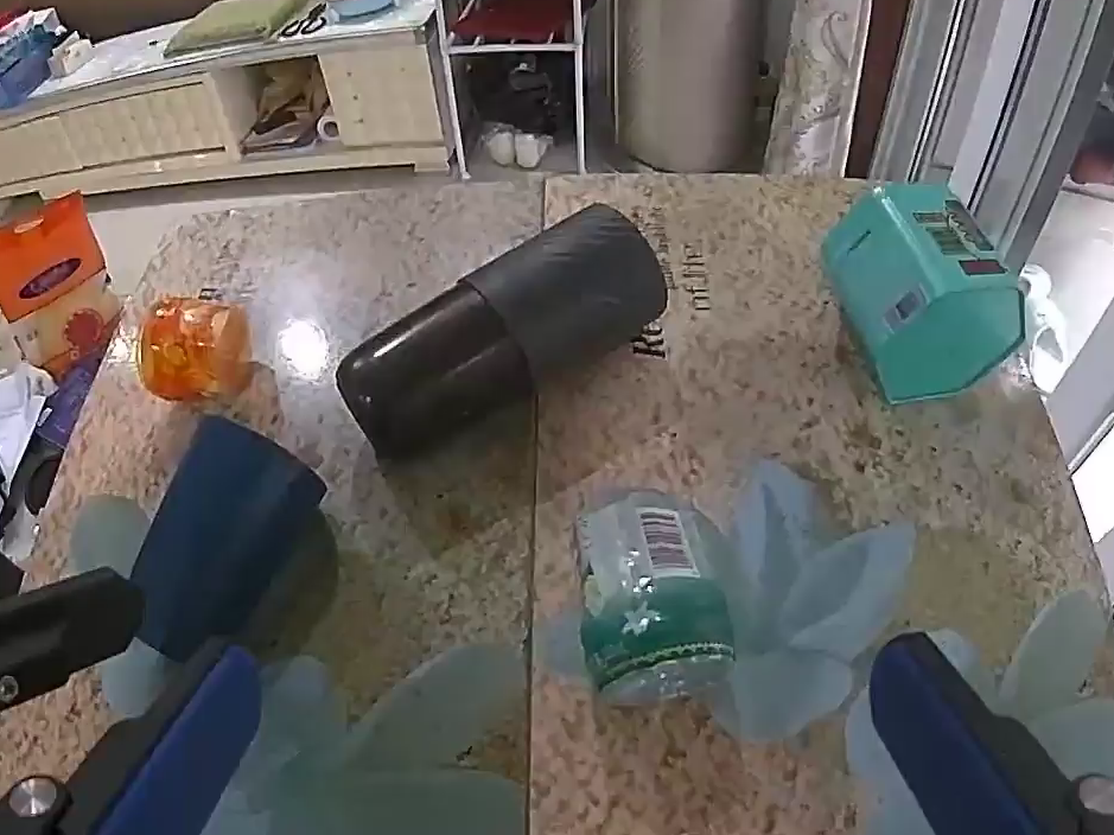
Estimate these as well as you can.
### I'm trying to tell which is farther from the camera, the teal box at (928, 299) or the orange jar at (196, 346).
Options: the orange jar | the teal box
the orange jar

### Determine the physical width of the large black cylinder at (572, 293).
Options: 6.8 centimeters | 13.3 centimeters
6.8 centimeters

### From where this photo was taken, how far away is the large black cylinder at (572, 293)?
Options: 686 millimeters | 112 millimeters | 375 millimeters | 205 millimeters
375 millimeters

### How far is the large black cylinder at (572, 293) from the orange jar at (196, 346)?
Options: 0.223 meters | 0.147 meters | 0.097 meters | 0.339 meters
0.223 meters

